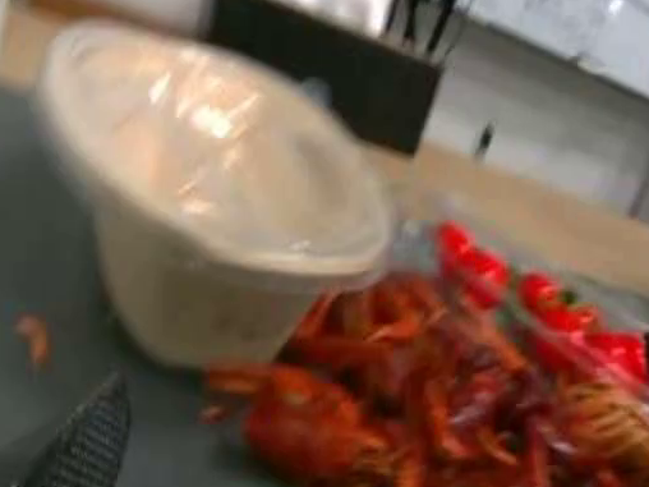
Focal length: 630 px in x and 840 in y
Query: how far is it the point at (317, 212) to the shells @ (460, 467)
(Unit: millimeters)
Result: 122
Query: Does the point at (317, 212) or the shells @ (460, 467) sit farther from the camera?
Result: point at (317, 212)
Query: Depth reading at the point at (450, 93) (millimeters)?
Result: 2815
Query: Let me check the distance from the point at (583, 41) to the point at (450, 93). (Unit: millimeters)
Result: 564
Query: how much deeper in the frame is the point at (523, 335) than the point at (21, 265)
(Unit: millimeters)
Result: 70
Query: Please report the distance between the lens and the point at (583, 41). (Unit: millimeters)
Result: 2636
